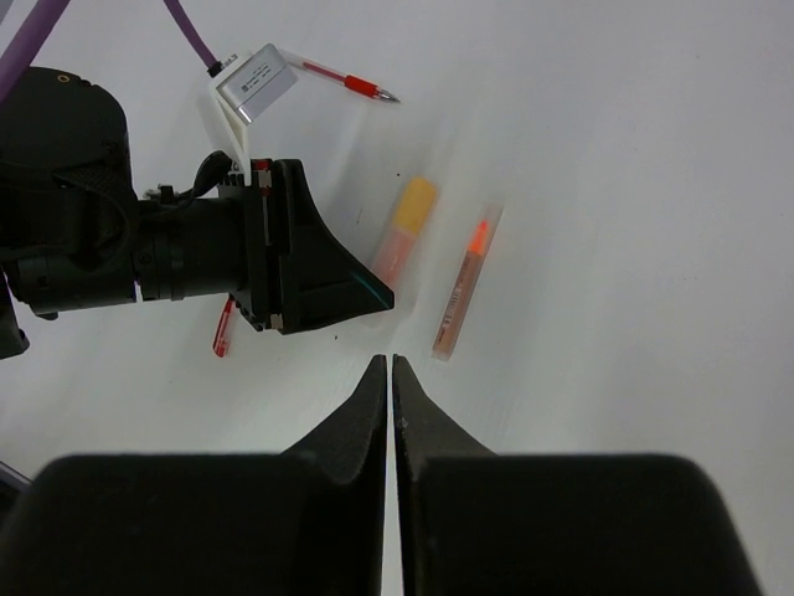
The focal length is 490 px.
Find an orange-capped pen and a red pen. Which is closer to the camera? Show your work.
Orange-capped pen: at (489, 220), depth ≈ 35.9 cm
Red pen: at (354, 83), depth ≈ 41.0 cm
Compare the depths: 35.9 < 41.0
Closer: orange-capped pen
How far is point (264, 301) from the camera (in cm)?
26.9
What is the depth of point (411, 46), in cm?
41.1
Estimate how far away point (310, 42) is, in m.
0.44
